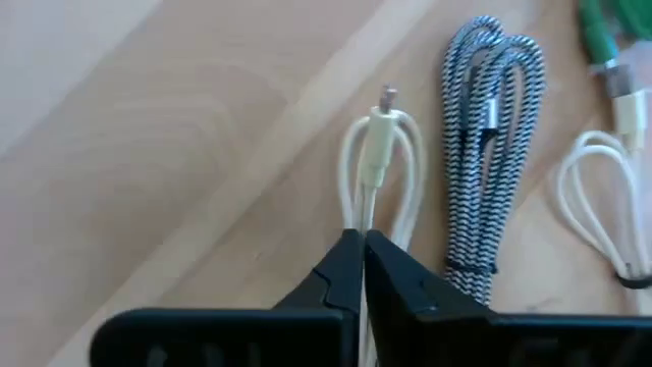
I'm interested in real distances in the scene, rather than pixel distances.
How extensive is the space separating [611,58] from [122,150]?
185mm

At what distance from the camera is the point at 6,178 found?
3.65 inches

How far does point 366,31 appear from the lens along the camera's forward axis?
11.3cm

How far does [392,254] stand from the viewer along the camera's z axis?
3.36 inches

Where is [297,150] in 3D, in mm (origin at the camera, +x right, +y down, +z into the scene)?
(-11, -12, 111)

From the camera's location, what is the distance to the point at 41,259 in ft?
0.32

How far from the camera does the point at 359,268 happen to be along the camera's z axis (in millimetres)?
77

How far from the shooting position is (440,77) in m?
0.12

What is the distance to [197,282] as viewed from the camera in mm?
107

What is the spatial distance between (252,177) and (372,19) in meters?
0.07

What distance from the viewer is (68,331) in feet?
0.33

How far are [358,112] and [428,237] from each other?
0.05 m

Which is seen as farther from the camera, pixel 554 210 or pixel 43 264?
pixel 554 210

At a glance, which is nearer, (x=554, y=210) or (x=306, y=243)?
(x=306, y=243)

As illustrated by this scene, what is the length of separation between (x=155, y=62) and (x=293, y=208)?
0.06m

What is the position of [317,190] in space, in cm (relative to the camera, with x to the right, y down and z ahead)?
(-0.4, 0.1, 11.4)

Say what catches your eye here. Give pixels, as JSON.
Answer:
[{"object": "braided cable", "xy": [490, 153]}, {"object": "cream cable", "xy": [382, 167]}]

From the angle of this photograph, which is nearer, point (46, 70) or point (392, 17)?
point (46, 70)
